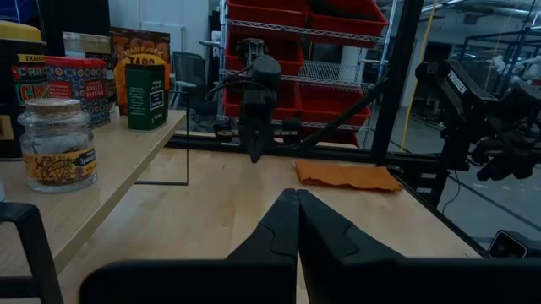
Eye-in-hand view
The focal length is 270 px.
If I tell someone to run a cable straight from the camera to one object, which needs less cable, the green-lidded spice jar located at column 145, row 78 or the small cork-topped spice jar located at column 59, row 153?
the small cork-topped spice jar

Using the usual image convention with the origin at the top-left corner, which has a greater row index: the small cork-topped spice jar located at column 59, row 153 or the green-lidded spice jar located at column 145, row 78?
the small cork-topped spice jar

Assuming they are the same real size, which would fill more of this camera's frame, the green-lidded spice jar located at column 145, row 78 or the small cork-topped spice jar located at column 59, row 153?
the small cork-topped spice jar

